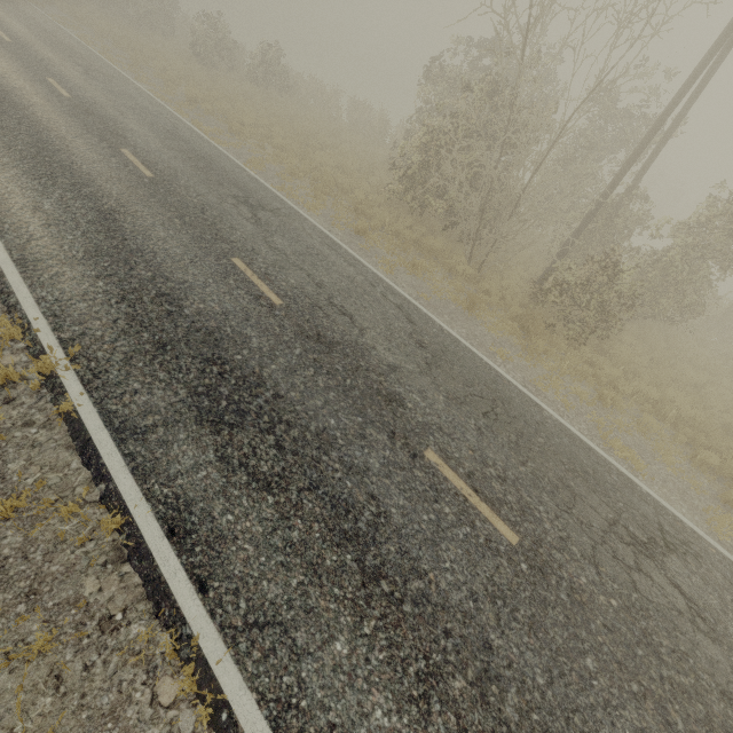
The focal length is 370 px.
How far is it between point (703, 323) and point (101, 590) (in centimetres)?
2188

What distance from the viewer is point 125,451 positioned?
446 cm

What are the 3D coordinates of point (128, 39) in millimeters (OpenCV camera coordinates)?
(-13050, -17955, 20125)

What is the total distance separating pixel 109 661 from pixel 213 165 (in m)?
12.7

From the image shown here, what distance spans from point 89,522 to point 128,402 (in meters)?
1.56

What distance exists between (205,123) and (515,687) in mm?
19748

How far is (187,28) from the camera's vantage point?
2761 cm

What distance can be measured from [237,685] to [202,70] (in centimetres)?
2912

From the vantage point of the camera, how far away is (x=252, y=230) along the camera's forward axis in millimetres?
9328

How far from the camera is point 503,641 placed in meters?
4.18

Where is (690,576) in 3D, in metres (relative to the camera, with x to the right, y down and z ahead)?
(5.12, 3.32, 5.80)

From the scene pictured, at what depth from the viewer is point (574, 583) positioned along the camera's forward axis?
16.4ft

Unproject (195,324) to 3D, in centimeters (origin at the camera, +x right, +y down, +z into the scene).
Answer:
(-293, -72, 628)

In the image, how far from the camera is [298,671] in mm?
3484

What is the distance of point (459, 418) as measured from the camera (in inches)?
263

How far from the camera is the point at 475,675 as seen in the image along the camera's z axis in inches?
152

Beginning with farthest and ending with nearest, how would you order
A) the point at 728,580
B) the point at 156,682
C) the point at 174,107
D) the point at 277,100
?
the point at 277,100 → the point at 174,107 → the point at 728,580 → the point at 156,682

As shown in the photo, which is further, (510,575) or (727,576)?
(727,576)

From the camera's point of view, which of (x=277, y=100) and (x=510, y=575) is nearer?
(x=510, y=575)

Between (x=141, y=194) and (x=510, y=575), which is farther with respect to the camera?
(x=141, y=194)

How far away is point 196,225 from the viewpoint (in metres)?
8.62

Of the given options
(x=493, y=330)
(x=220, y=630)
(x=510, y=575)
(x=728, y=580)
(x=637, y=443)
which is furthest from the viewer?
(x=493, y=330)
